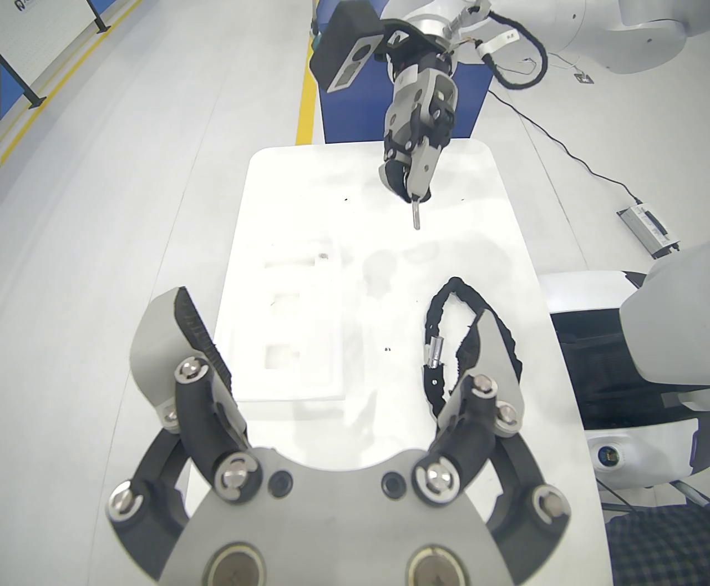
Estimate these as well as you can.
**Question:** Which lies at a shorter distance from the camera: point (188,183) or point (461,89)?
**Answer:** That's point (461,89).

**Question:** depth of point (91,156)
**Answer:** About 65 in.

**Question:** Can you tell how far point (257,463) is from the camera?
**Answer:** It's 2 in away.

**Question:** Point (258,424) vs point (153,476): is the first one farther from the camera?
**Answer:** yep

